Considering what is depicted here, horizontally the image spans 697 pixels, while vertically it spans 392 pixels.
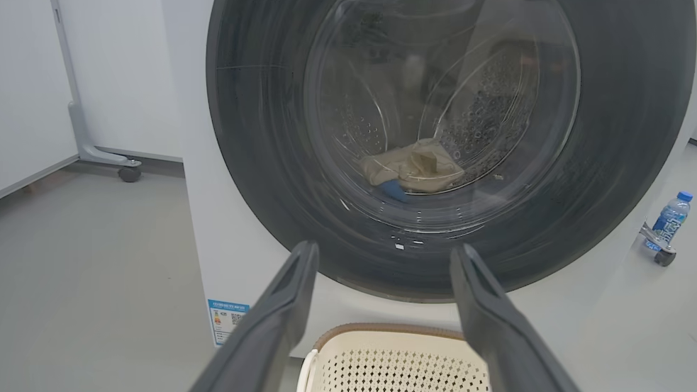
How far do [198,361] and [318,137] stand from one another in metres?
0.440

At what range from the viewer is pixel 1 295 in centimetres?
69.7

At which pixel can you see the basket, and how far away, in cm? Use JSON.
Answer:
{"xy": [389, 373], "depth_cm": 53.1}

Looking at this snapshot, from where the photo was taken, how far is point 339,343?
1.639 feet

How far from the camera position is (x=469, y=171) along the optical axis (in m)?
0.449

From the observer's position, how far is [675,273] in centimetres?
88.7

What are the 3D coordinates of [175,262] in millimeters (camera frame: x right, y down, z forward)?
(-387, 151, 814)

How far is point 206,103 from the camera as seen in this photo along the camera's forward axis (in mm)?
402

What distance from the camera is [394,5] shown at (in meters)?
0.350

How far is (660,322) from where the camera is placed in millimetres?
720

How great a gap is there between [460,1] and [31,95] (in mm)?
1107

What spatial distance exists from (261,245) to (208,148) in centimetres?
14.1

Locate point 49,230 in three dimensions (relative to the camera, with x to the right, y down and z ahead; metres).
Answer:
(-0.736, 0.086, 0.899)

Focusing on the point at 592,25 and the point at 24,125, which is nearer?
the point at 592,25

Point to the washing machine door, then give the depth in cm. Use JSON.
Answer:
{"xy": [254, 98], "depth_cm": 37.1}

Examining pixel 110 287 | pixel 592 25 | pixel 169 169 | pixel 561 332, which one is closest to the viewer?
pixel 592 25

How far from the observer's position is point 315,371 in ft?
1.487

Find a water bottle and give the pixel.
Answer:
(669,215)

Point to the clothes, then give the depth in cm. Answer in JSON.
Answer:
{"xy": [417, 168], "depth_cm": 49.2}

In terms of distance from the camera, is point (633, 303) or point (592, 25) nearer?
point (592, 25)

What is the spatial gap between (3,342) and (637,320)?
1.259 meters
